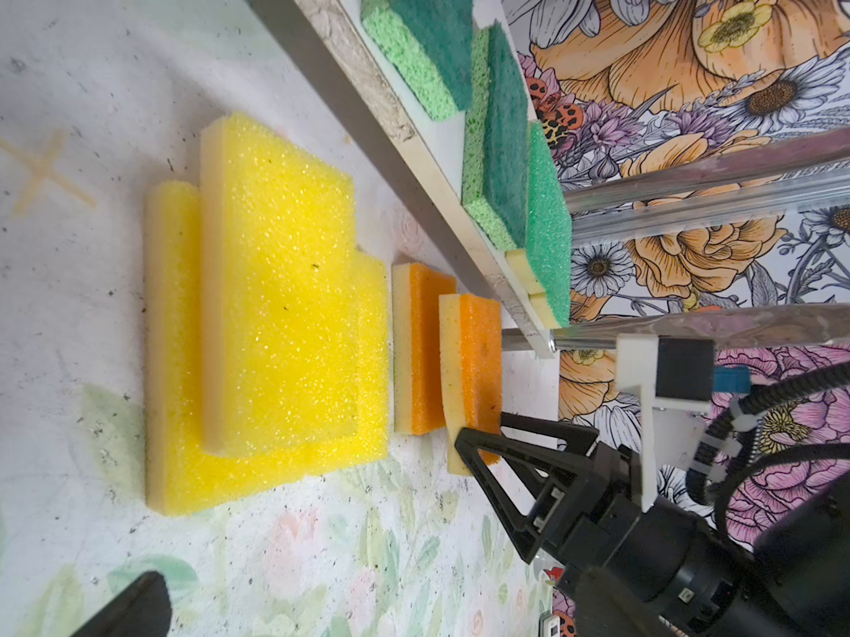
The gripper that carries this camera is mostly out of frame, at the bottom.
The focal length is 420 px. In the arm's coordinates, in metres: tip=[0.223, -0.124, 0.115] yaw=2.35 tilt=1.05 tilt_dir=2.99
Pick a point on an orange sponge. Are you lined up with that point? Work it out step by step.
Orange sponge: at (420, 283)
Where the gripper would land if lowered vertically: (134, 519)
Gap right in the image ≈ 0.182 m
Gap up in the image ≈ 0.118 m
Image right, in the arm's axes = (cos(yaw), sin(yaw)) = (cos(2.35), sin(2.35)) = (-0.703, 0.711)
Image up, in the arm's axes = (-sin(yaw), cos(yaw)) = (-0.711, -0.703)
Move = gap right × image right + gap up × image up = 0.182 × (-0.703, 0.711) + 0.118 × (-0.711, -0.703) = (-0.212, 0.046) m
Target = tip + move = (0.223, -0.124) + (-0.212, 0.046) = (0.011, -0.078) m
Length of the move = √((-0.212)² + 0.046²) = 0.217 m
Lined up (within 0.02 m)? 0.217 ≥ 0.02, so no
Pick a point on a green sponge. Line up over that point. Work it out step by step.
Green sponge: at (420, 32)
Where the gripper would land if lowered vertically: (134, 519)
Gap right in the image ≈ 0.067 m
Gap up in the image ≈ 0.185 m
Image right, in the arm's axes = (cos(yaw), sin(yaw)) = (cos(2.35), sin(2.35)) = (-0.703, 0.711)
Image up, in the arm's axes = (-sin(yaw), cos(yaw)) = (-0.711, -0.703)
Move = gap right × image right + gap up × image up = 0.067 × (-0.703, 0.711) + 0.185 × (-0.711, -0.703) = (-0.179, -0.082) m
Target = tip + move = (0.223, -0.124) + (-0.179, -0.082) = (0.044, -0.206) m
Length of the move = √((-0.179)² + (-0.082)²) = 0.197 m
Already lined up (within 0.02 m)? 0.197 ≥ 0.02, so no
